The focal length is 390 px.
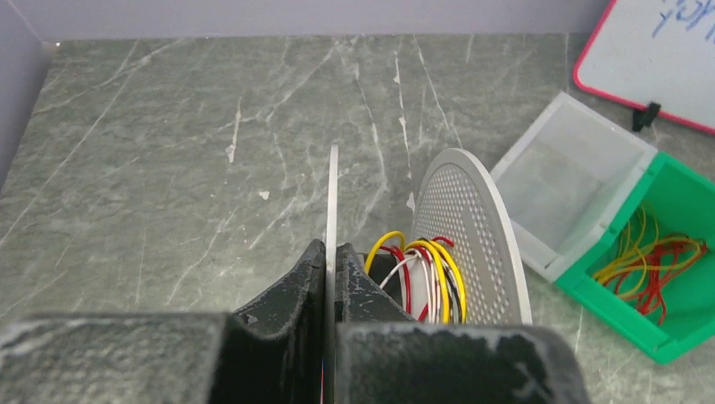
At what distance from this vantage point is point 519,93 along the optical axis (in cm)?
55.1

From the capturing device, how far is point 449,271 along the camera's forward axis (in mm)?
175

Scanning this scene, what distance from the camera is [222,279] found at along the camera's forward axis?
422 millimetres

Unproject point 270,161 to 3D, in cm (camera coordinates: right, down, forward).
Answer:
(-11.1, -5.1, 48.9)

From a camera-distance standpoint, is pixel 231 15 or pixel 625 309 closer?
pixel 625 309

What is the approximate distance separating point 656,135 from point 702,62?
9.6cm

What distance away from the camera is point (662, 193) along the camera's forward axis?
43.9 cm

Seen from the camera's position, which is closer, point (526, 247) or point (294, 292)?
point (294, 292)

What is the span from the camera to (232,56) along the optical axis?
564mm

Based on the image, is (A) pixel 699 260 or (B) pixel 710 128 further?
(B) pixel 710 128

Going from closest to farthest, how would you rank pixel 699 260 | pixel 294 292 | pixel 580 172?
pixel 294 292, pixel 699 260, pixel 580 172

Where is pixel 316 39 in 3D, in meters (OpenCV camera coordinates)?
(-0.063, -0.247, 0.584)

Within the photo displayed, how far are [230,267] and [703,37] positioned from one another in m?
0.618

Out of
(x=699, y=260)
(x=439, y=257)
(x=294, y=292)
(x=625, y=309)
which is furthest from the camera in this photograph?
(x=699, y=260)

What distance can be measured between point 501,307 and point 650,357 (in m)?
0.356

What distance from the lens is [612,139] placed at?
439 millimetres

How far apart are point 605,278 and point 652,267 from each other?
0.153 ft

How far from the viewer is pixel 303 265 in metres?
0.116

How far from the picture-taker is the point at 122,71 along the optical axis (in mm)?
546

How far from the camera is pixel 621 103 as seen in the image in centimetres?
54.5

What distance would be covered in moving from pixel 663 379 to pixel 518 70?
422mm

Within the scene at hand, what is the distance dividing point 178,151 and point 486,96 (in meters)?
0.424

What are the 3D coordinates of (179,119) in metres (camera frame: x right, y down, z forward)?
(-0.239, -0.110, 0.513)
